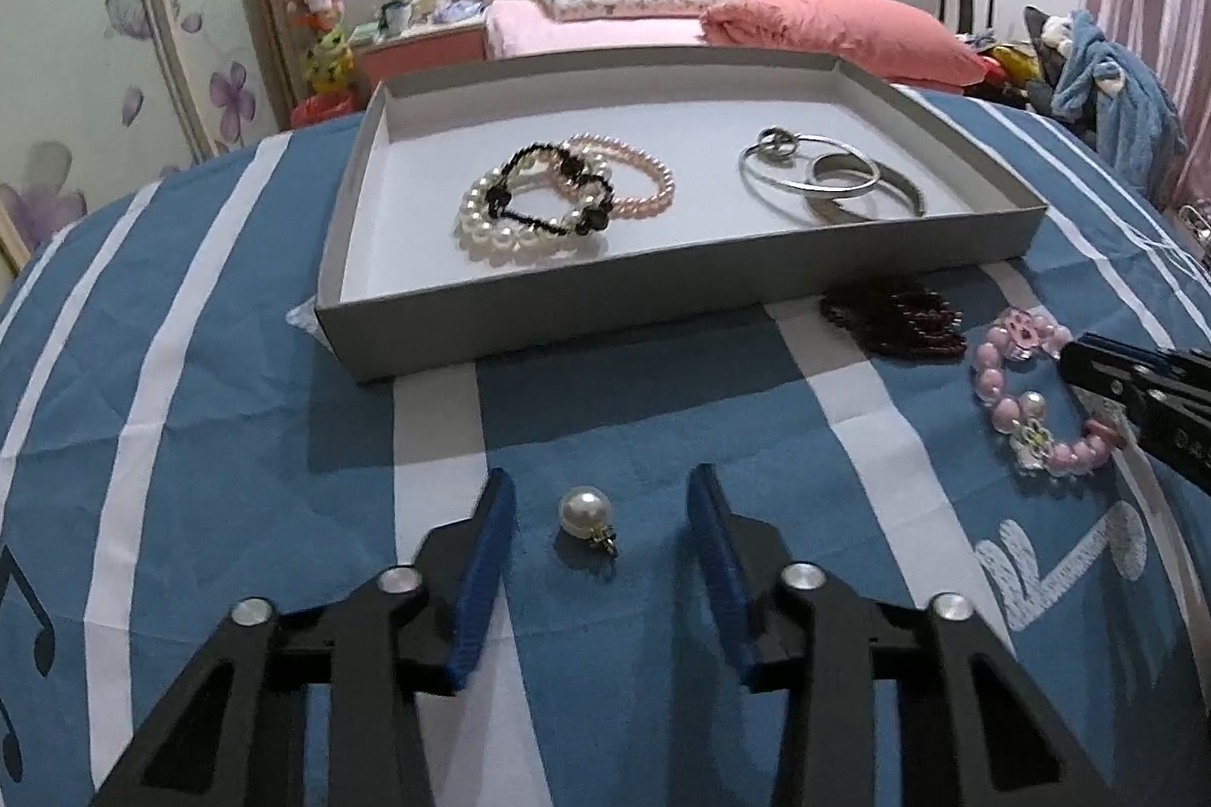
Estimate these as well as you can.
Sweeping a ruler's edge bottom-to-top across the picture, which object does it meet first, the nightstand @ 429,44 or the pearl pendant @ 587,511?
the pearl pendant
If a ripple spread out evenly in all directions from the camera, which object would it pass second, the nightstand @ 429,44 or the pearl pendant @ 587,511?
the nightstand
